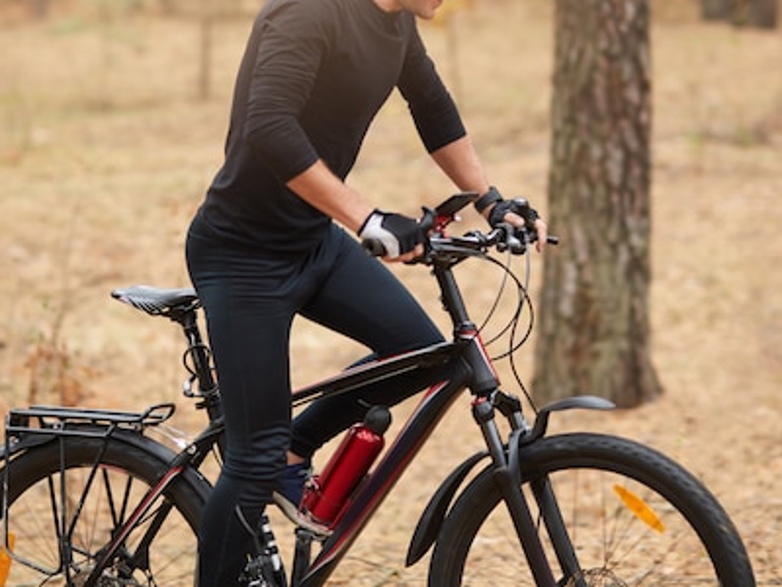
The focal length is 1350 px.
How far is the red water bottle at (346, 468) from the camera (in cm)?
388.9
